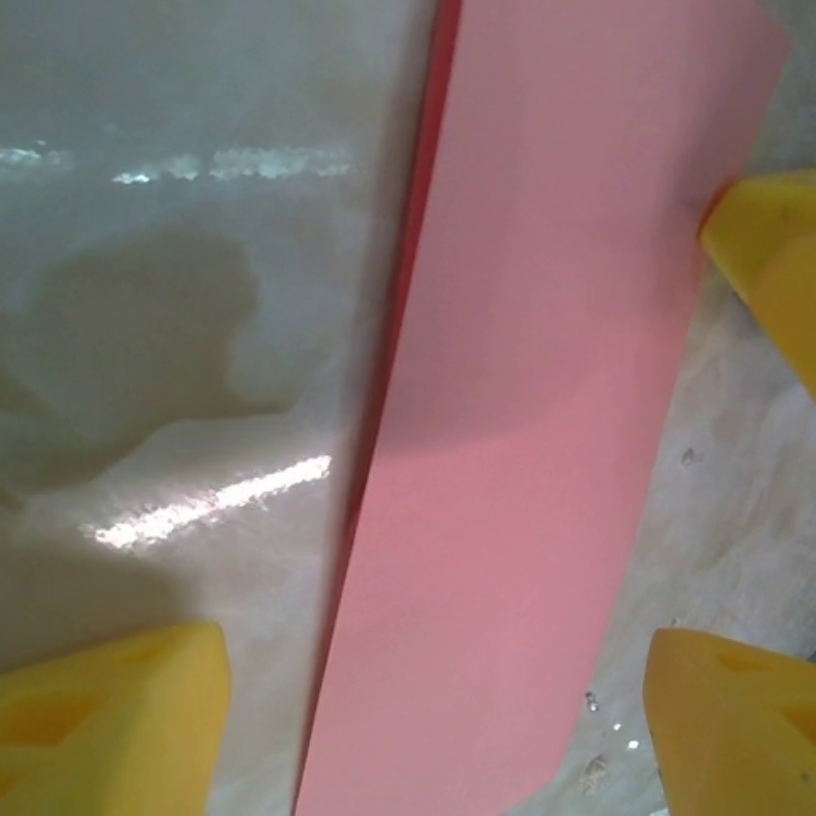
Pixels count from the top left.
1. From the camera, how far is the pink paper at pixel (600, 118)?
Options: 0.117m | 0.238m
0.117m
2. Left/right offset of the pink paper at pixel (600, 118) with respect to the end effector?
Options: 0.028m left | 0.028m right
0.028m right
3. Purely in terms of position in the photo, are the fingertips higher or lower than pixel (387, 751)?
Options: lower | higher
higher
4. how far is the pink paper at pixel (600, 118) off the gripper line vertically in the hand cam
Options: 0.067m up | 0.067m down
0.067m up
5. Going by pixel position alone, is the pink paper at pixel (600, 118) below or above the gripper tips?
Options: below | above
above
